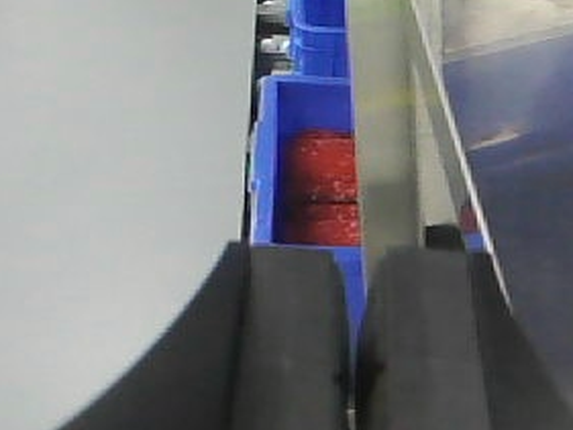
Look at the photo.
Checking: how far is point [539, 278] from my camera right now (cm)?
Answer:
33.6 cm
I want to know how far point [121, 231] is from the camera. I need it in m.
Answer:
1.664 m
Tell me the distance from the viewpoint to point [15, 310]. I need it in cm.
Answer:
150.5 cm
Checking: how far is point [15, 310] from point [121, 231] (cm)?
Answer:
23.0 cm
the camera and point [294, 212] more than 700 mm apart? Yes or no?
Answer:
yes
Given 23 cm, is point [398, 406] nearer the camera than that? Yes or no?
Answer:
yes
